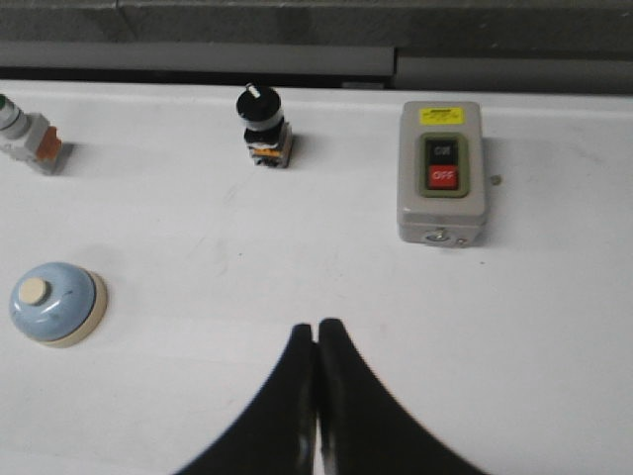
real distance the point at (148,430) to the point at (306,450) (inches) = 11.9
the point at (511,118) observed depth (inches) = 16.3
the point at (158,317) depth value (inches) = 14.4
